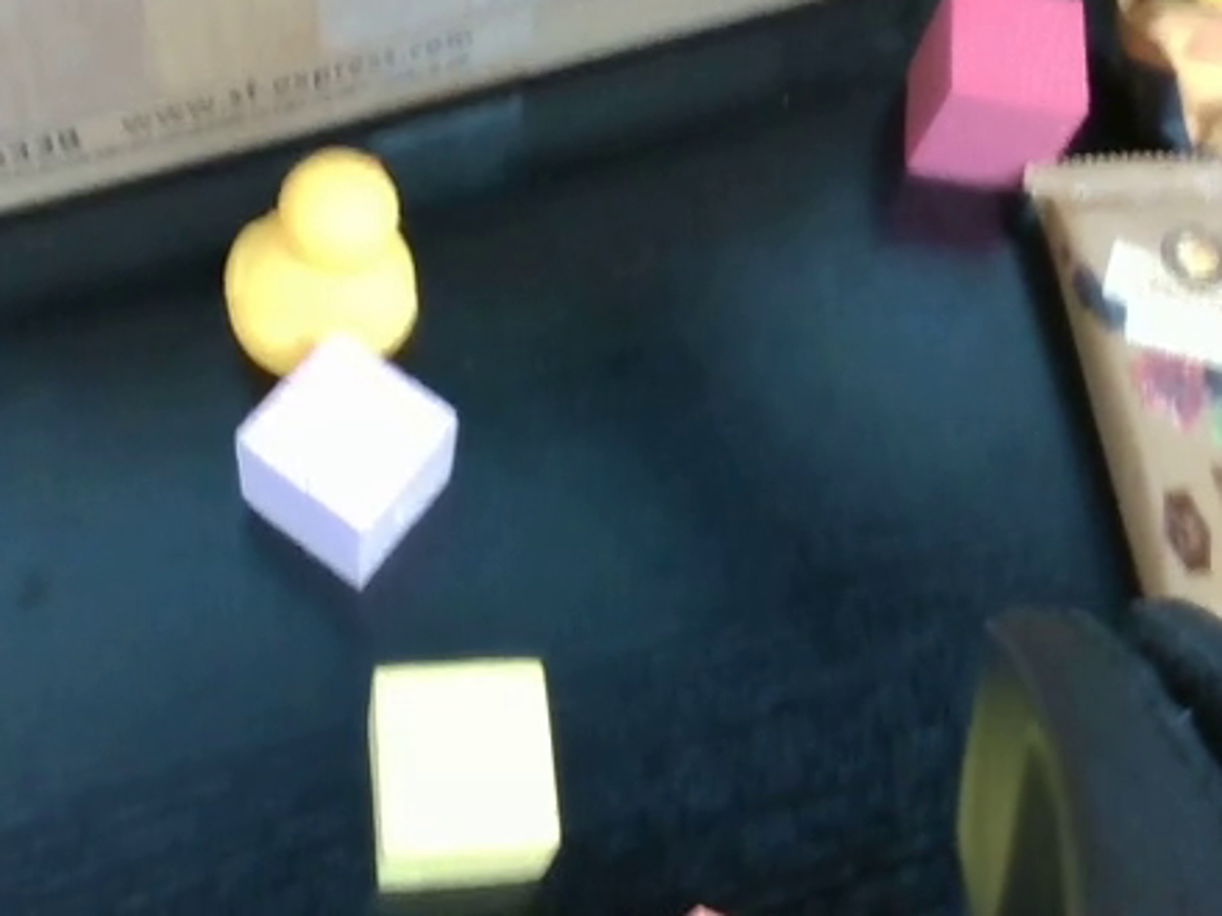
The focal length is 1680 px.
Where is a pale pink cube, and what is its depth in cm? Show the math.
Pixel: (343, 449)
Endpoints: (283, 533), (404, 377)
Span in the image = √((404 - 283)² + (533 - 377)²) = 197 px
Physical span ≈ 4.8 cm
Depth = focal length × physical span / span in the image = 1680 × 4.8 / 197 = 40.9 cm
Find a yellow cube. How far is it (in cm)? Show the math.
Pixel: (463, 728)
Endpoints: (456, 664), (471, 886)
Span in the image = √((471 - 456)² + (886 - 664)²) = 223 px
Physical span ≈ 4.9 cm
Depth = focal length × physical span / span in the image = 1680 × 4.9 / 223 = 36.9 cm
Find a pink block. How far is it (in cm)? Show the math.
Pixel: (1000, 84)
Endpoints: (911, 75), (1086, 89)
Span in the image = √((1086 - 911)² + (89 - 75)²) = 176 px
Physical span ≈ 4.8 cm
Depth = focal length × physical span / span in the image = 1680 × 4.8 / 176 = 45.8 cm
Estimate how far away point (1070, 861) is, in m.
0.081
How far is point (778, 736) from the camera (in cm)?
38.5
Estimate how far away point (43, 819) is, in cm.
36.8
